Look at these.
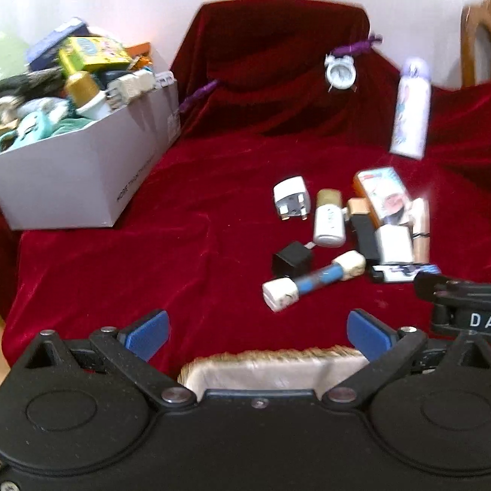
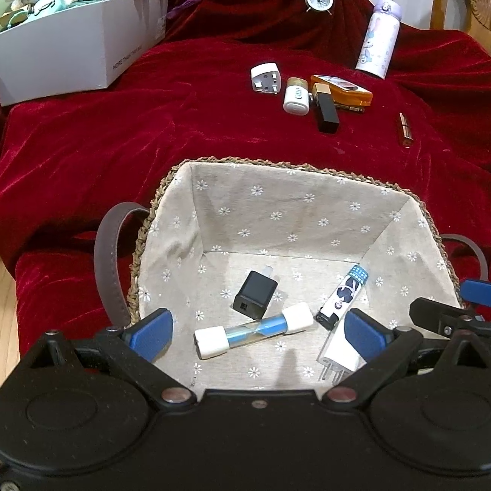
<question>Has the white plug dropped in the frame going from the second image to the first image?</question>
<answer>Yes.</answer>
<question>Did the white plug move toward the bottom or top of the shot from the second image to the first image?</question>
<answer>Bottom.</answer>
